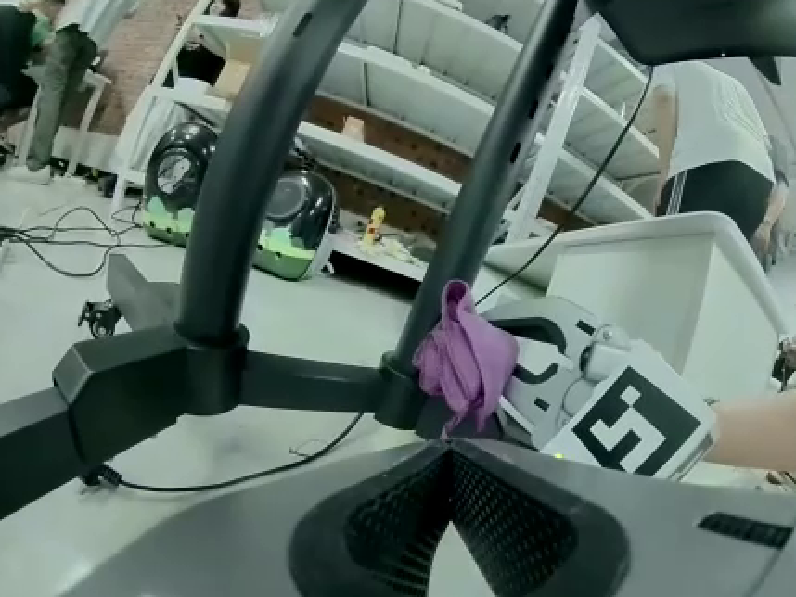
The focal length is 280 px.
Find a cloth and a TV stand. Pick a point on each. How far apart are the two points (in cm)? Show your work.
Cloth: pixel (466, 358), depth ≈ 20.6 cm
TV stand: pixel (262, 154), depth ≈ 15.5 cm
Difference across the image ≈ 19.6 cm
Depth difference = 20.6 - 15.5 = 5.1 cm
Total distance = √(difference across the image² + depth difference²) = √(19.6² + 5.1²) = 20.3 cm
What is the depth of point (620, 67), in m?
1.245
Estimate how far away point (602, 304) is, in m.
0.399
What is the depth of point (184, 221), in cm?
71.4
